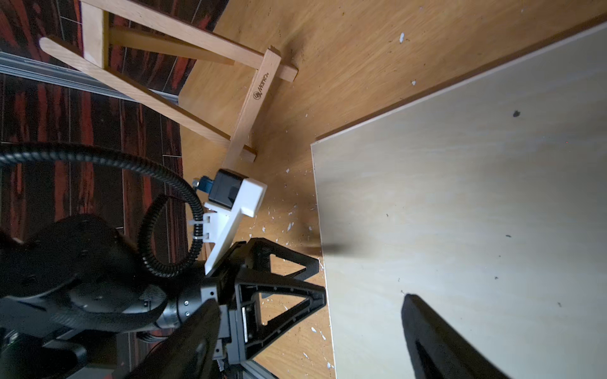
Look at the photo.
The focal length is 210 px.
<question>how do i move the hand so it points straight at the back easel, left/right and up/down
(A) 13 centimetres left, 12 centimetres down (B) 13 centimetres right, 12 centimetres up (C) 13 centimetres right, 12 centimetres down (D) 13 centimetres left, 12 centimetres up</question>
<answer>D</answer>
<question>Teleop check — nudging the hand 30 centimetres forward, would it still be short of the back easel?
(A) No (B) Yes</question>
<answer>A</answer>
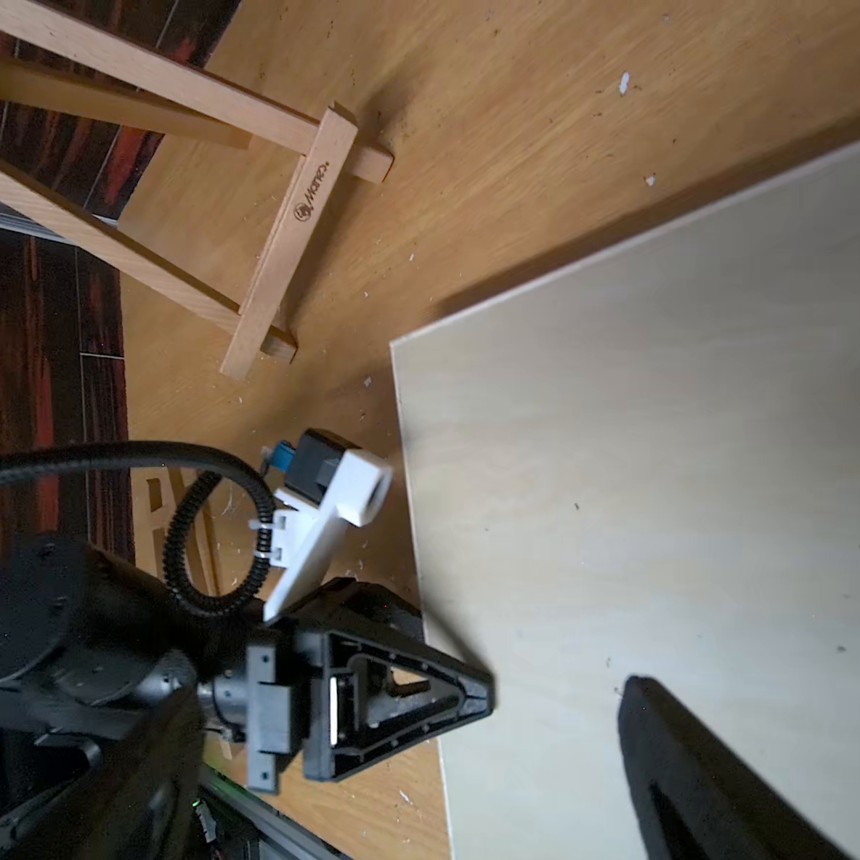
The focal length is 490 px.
<question>how do i move the hand so it points straight at the back easel, left/right and up/down
(A) 12 centimetres right, 12 centimetres down (B) 12 centimetres right, 12 centimetres up (C) 12 centimetres left, 12 centimetres up (D) 12 centimetres left, 12 centimetres down</question>
<answer>C</answer>
<question>Teleop check — nudging the hand 17 centimetres forward, would it still be short of the back easel?
(A) Yes (B) No</question>
<answer>A</answer>
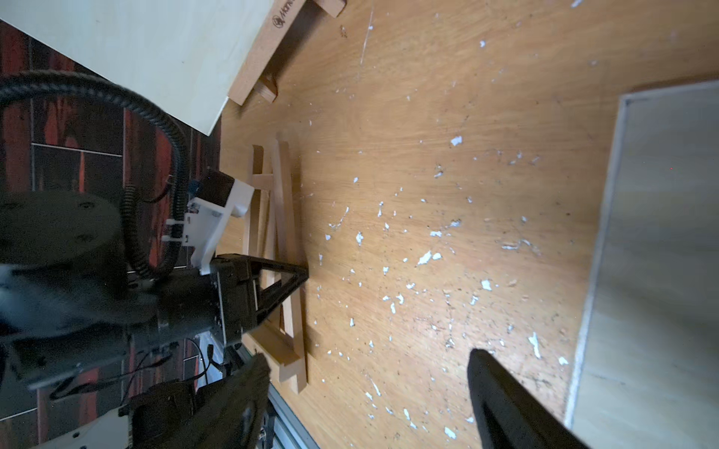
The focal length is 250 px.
<question>Teleop check — nudging the hand 30 centimetres forward, would it still be short of the back easel?
(A) No (B) Yes</question>
<answer>A</answer>
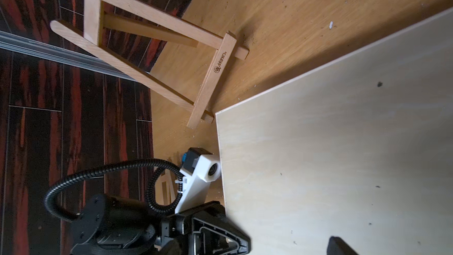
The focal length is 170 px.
<question>Teleop check — nudging the hand 19 centimetres forward, would it still be short of the back easel?
(A) Yes (B) No</question>
<answer>A</answer>
